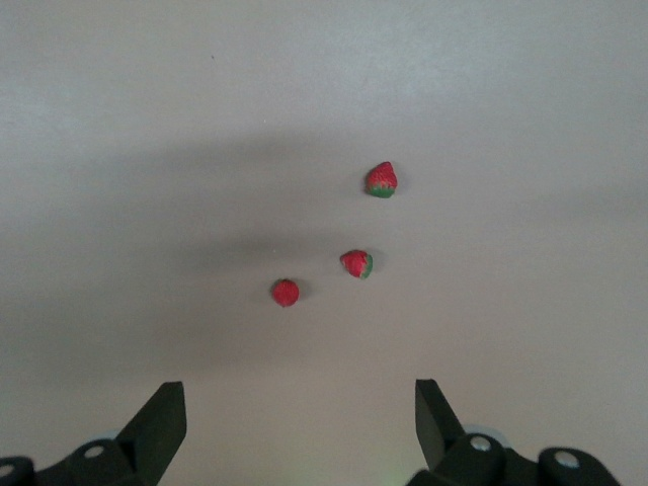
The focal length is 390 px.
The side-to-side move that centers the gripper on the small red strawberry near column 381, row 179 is 70 millimeters right.
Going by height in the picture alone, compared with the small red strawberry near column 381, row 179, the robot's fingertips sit lower.
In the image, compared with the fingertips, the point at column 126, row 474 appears lower.
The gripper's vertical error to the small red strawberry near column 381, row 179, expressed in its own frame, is 98 millimeters up.
